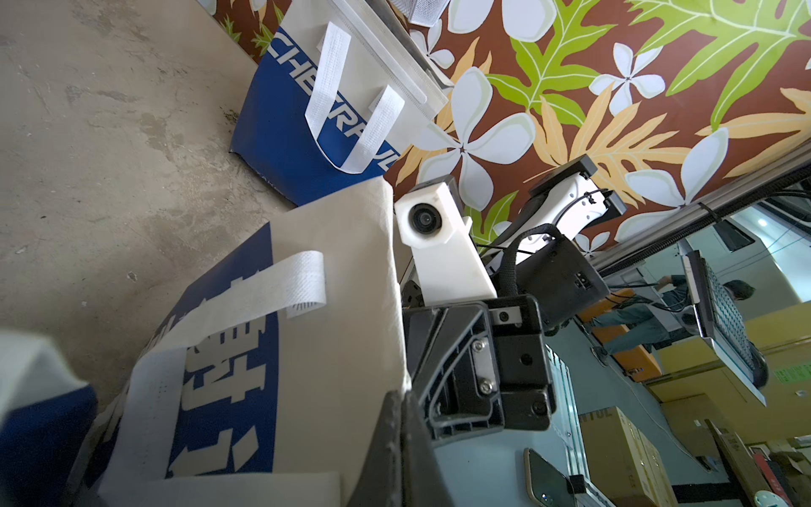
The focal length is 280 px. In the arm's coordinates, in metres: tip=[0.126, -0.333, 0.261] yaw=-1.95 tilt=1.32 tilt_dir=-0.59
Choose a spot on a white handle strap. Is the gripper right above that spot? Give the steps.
White handle strap: pixel (336, 39)
Going straight down, the gripper lands at: (205, 492)
Offset right in the image ≈ -0.076 m (as if seen from straight overhead; perspective puts the point's pixel right of the landing spot)
Offset up in the image ≈ 0.333 m
Image right, in the arm's axes = (cos(yaw), sin(yaw)) = (cos(-1.95), sin(-1.95)) = (-0.370, -0.929)
Image up, in the arm's axes = (-sin(yaw), cos(yaw)) = (0.929, -0.370)
Move = offset right × image right + offset up × image up = -0.076 × (-0.370, -0.929) + 0.333 × (0.929, -0.370) = (0.337, -0.053) m
Goal = tip + move = (0.126, -0.333) + (0.337, -0.053) = (0.463, -0.386) m
Length of the move = √(0.337² + (-0.053)²) = 0.341 m
Lined up (within 0.02 m)? 0.341 ≥ 0.02, so no
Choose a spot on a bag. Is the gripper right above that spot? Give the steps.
Bag: pixel (322, 132)
Going straight down, the gripper lands at: (205, 492)
Offset right in the image ≈ -0.041 m (as if seen from straight overhead; perspective puts the point's pixel right of the landing spot)
Offset up in the image ≈ 0.317 m
Image right, in the arm's axes = (cos(yaw), sin(yaw)) = (cos(-1.95), sin(-1.95)) = (-0.370, -0.929)
Image up, in the arm's axes = (-sin(yaw), cos(yaw)) = (0.929, -0.370)
Move = offset right × image right + offset up × image up = -0.041 × (-0.370, -0.929) + 0.317 × (0.929, -0.370) = (0.310, -0.079) m
Goal = tip + move = (0.126, -0.333) + (0.310, -0.079) = (0.436, -0.412) m
Length of the move = √(0.310² + (-0.079)²) = 0.320 m
Lined up (within 0.02 m)? 0.320 ≥ 0.02, so no
